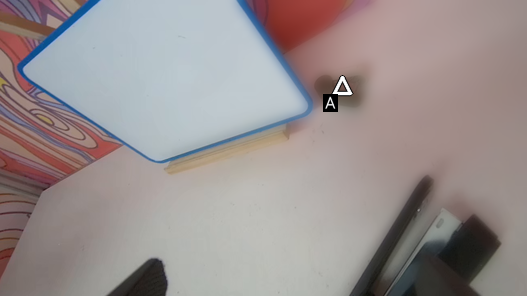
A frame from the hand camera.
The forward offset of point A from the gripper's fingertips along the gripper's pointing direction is 28.7 centimeters.
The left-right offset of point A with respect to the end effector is 5.7 centimeters to the right.
